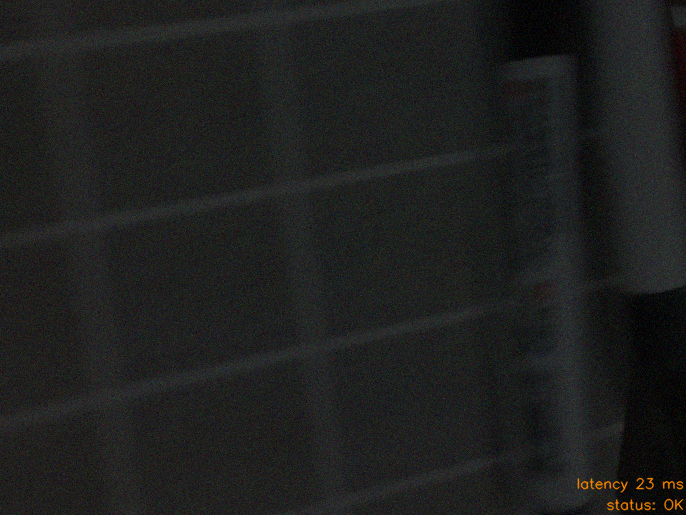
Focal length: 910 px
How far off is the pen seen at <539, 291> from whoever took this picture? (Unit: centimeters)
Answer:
The picture puts the pen seen at <539, 291> at a depth of 22.0 centimeters.
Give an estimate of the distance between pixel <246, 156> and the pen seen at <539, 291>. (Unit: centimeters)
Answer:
Between pixel <246, 156> and the pen seen at <539, 291>, the distance is 7.7 centimeters.
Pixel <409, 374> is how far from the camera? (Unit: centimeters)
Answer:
Looking through the camera, pixel <409, 374> is about 22.8 centimeters away.
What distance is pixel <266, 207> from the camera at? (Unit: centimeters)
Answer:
The distance between the camera and pixel <266, 207> comes out to 21.7 centimeters.
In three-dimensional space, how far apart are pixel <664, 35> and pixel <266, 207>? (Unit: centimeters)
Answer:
As the crow flies, pixel <664, 35> to pixel <266, 207> is 10.9 centimeters.
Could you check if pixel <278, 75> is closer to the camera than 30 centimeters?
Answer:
yes
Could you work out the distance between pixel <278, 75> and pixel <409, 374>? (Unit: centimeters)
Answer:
The distance of pixel <278, 75> from pixel <409, 374> is about 8.0 centimeters.
